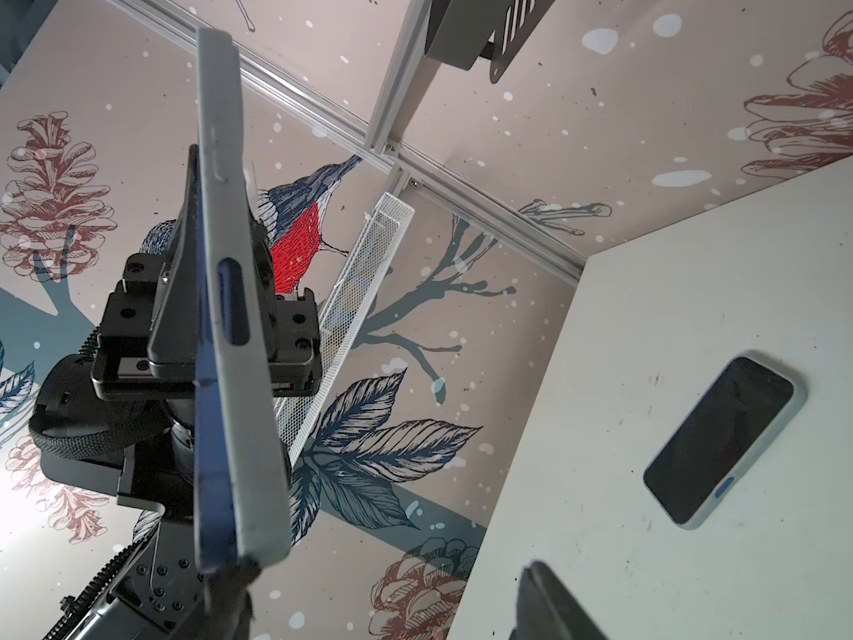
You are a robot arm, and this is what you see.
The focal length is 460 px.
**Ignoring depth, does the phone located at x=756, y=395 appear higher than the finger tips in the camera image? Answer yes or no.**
Yes.

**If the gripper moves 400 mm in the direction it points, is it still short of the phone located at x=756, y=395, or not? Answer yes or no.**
No.

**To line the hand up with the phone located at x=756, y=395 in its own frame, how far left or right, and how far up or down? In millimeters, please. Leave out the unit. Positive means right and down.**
319, 140

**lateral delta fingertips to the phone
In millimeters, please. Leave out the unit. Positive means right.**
319

